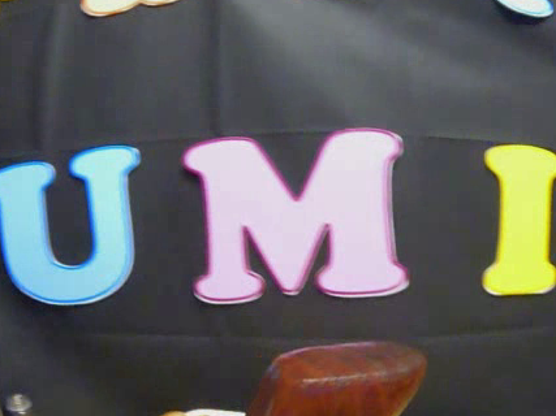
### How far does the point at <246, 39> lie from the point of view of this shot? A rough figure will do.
70 centimetres.

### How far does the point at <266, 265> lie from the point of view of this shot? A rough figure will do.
68 centimetres.

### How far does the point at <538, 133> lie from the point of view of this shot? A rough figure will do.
69 centimetres.

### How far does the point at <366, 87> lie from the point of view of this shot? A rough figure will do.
69 centimetres.

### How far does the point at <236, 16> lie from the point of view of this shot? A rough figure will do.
71 centimetres.

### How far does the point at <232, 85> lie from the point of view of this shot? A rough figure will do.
70 centimetres.

